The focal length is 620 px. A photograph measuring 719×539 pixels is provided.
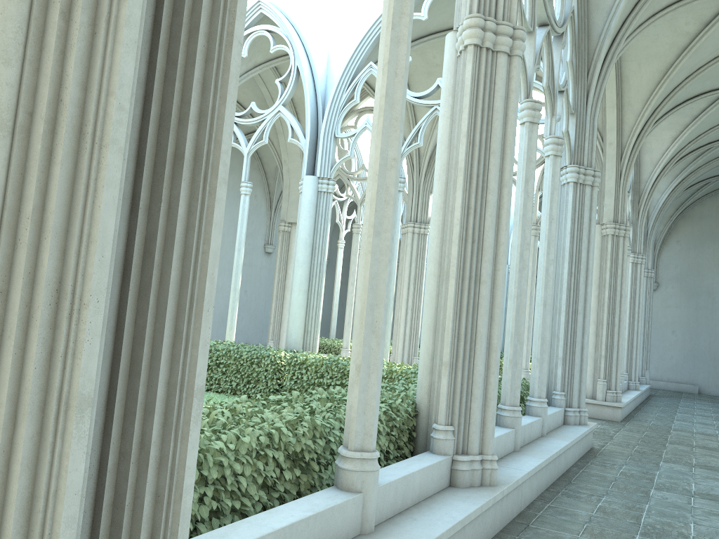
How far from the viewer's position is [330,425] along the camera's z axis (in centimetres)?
399

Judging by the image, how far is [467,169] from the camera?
16.2ft

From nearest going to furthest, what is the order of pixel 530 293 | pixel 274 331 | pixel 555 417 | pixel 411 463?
pixel 411 463 < pixel 555 417 < pixel 530 293 < pixel 274 331

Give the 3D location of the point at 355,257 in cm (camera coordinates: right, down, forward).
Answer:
(-10, -32, 1626)

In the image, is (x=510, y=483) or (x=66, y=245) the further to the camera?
(x=510, y=483)

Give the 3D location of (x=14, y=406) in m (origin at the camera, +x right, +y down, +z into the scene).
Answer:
(-0.85, 0.33, 1.53)

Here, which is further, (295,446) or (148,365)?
(295,446)

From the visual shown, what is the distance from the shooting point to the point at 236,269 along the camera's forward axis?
478 inches

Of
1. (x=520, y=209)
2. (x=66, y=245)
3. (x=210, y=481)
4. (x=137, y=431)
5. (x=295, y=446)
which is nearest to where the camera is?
(x=66, y=245)

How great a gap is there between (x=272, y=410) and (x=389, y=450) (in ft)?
3.08

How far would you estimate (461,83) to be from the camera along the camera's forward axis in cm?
508

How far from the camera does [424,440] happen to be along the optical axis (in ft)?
16.5

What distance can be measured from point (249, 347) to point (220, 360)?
60 centimetres

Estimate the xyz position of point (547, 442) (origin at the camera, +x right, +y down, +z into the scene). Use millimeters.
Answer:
(2139, 1971, 7091)

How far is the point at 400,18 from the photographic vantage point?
3746 millimetres

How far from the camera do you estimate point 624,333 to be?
1570cm

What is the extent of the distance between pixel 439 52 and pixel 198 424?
43.2 ft

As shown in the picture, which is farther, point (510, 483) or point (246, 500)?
point (510, 483)

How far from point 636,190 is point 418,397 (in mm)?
14359

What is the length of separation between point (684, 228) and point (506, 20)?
22.0 m

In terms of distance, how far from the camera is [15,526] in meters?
1.49

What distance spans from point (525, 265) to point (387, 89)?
3.44m

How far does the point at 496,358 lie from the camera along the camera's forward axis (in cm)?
492
